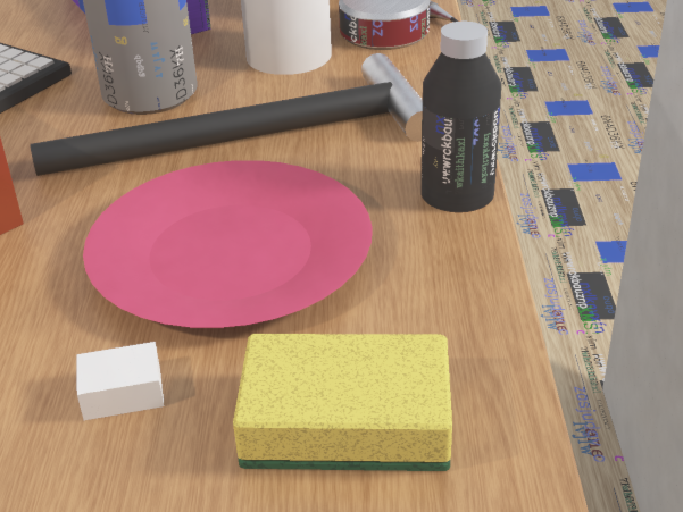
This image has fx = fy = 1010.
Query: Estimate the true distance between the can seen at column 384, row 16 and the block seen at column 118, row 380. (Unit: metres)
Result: Best guess: 0.482 meters.
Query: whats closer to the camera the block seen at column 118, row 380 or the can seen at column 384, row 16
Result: Closer: the block
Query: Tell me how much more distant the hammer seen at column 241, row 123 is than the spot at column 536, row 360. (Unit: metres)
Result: 0.201 meters behind.
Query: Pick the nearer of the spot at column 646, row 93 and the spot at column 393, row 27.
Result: The spot at column 393, row 27.
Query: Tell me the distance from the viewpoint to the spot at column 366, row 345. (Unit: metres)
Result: 0.547 meters.
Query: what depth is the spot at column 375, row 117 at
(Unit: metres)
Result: 0.823 meters, roughly.
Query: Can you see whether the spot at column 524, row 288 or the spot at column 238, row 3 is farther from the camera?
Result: The spot at column 238, row 3, by depth.
